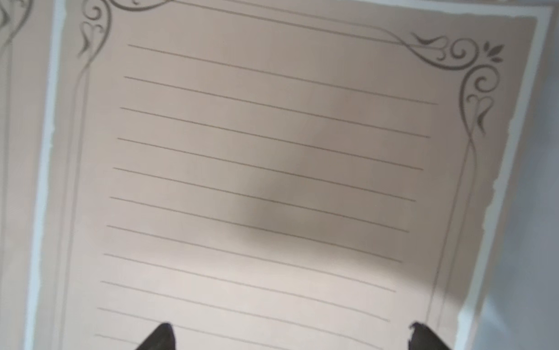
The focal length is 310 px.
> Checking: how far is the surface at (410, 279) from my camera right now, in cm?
Roughly 12.8cm.
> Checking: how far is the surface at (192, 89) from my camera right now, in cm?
Roughly 12.5cm.
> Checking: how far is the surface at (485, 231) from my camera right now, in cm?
Roughly 12.3cm.
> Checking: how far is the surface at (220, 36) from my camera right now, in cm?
Roughly 12.1cm.
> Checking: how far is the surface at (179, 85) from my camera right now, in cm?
Roughly 12.5cm.
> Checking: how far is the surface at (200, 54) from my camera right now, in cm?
Roughly 12.2cm.
